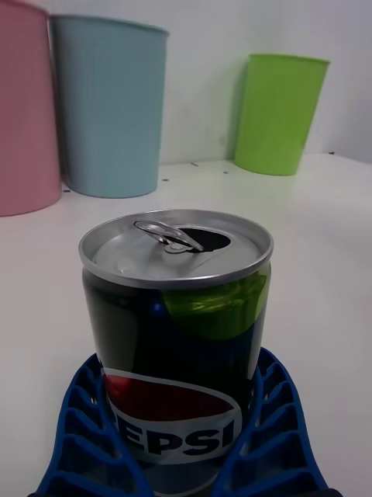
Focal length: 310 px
1. Please work out how wide the green bin at <279, 104> is. (in cm) Reply in plain English.
Side to side, the width of the green bin at <279, 104> is about 15 centimeters.
2. Looking at this photo, what's the depth of the green bin at <279, 104>? (in cm) Reply in plain English.
Along the camera's viewing axis, the green bin at <279, 104> is 60 centimeters out.
